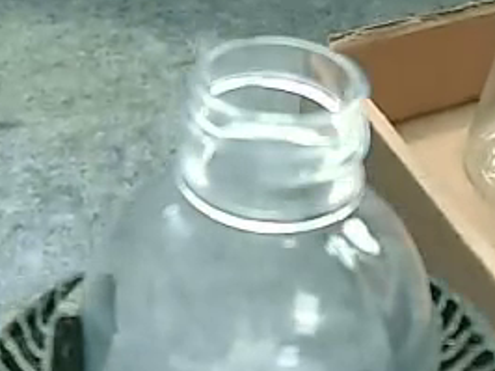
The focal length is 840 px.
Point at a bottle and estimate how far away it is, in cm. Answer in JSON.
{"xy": [259, 316], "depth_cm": 9.5}
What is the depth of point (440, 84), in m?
0.29
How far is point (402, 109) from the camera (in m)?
0.29
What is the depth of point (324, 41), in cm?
32.7
